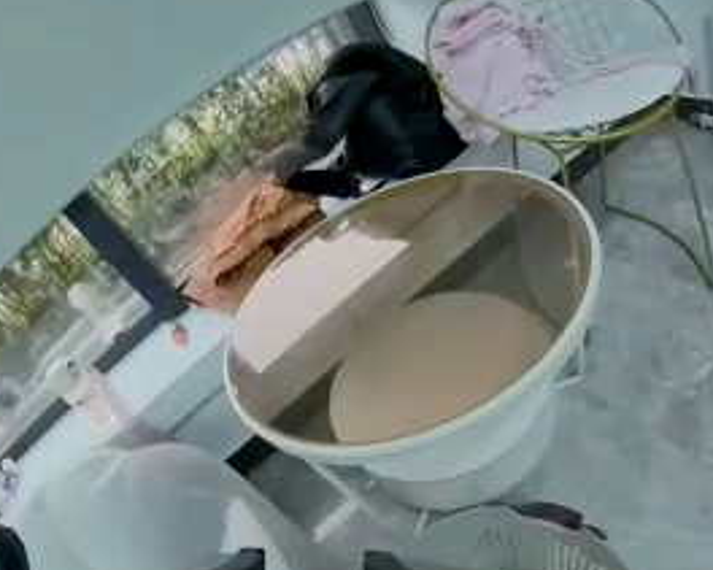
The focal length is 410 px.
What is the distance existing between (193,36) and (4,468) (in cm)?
122.3

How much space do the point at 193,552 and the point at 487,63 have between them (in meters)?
1.066

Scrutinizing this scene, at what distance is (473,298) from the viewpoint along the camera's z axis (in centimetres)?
89.1

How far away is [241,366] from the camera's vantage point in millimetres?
672

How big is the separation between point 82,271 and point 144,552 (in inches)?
36.85

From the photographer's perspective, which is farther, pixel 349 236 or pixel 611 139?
pixel 349 236

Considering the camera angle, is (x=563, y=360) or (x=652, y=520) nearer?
(x=563, y=360)

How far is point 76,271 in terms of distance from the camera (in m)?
1.139

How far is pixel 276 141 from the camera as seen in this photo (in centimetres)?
125.7

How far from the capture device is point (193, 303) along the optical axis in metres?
1.038

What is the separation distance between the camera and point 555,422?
2.542 ft

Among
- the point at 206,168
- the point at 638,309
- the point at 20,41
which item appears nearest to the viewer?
the point at 20,41

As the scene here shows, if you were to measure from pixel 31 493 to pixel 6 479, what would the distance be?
119 millimetres

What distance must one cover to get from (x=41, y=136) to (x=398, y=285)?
866 millimetres

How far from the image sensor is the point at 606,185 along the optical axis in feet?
4.162

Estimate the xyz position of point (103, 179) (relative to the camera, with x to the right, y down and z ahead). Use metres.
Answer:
(-0.663, -0.303, 0.967)

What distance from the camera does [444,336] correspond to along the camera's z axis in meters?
0.849

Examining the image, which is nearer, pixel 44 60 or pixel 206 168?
pixel 44 60

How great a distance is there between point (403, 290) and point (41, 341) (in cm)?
120.4

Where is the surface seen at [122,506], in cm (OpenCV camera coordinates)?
(-44.2, 41.3, 61.8)

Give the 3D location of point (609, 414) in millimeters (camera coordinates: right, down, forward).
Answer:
(522, 246, 743)

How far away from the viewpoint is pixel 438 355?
0.819 metres

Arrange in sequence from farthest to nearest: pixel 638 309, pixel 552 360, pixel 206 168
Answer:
1. pixel 206 168
2. pixel 638 309
3. pixel 552 360
